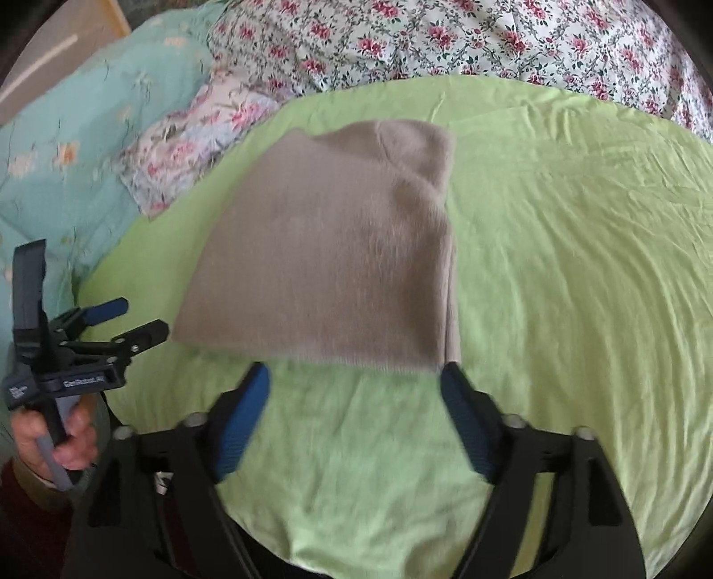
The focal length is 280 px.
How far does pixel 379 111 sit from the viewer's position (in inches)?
15.84

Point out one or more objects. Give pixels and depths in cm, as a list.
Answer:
- soft beige cloth (338, 249): 19.4 cm
- green sheet (556, 267): 18.0 cm

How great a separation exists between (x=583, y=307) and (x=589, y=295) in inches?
0.50

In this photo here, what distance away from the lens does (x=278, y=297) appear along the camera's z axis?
0.20 metres

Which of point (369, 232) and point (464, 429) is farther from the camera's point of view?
point (369, 232)

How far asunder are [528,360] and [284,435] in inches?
6.98

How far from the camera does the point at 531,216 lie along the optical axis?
0.709 ft

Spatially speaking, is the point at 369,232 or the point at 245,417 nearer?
the point at 245,417

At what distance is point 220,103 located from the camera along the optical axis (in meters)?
0.50

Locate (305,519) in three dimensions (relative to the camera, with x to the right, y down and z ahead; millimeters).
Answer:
(-32, 150, 135)

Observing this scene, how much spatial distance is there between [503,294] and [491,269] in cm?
2.6

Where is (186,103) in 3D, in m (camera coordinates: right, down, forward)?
(-0.451, -0.518, 0.501)

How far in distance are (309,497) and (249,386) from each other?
0.378 ft

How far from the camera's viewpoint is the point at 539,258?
19.0 cm

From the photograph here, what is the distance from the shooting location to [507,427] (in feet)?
0.21

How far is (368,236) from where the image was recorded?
19.1cm

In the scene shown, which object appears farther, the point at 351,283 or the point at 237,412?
the point at 351,283

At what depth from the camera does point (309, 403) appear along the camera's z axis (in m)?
0.18
